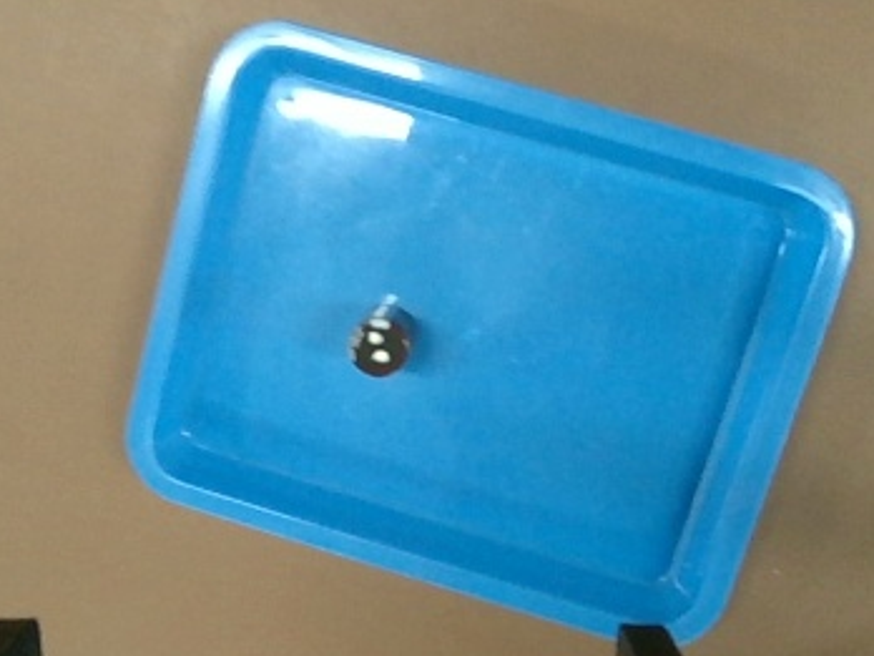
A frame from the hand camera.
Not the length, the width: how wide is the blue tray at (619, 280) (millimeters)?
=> 333
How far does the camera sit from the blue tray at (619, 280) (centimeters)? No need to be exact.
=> 52
